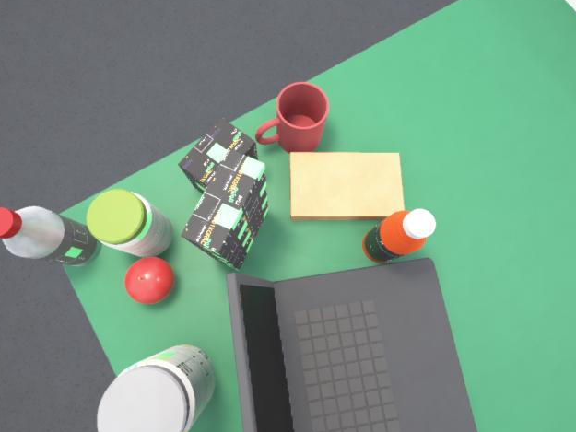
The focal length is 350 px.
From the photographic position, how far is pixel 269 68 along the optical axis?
4.755ft

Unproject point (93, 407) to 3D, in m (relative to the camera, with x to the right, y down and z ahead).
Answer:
(-0.629, 0.620, 1.125)

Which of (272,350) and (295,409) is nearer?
(272,350)

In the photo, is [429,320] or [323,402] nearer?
[323,402]

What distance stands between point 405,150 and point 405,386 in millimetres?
345

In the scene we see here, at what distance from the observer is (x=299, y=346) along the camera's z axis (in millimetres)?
466

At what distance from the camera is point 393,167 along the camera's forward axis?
518 millimetres

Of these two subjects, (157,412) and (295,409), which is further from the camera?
(295,409)

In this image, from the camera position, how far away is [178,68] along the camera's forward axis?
4.705 feet

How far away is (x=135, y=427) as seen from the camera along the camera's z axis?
1.039ft

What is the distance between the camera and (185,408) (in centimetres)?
32.3

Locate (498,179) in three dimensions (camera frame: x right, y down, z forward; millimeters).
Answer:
(332, -58, 548)

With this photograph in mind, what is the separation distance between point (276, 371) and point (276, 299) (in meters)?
0.110

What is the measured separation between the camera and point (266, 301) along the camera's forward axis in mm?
400

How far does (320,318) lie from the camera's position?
0.475 metres

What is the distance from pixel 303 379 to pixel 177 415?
0.610 feet

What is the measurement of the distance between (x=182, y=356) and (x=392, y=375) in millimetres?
271
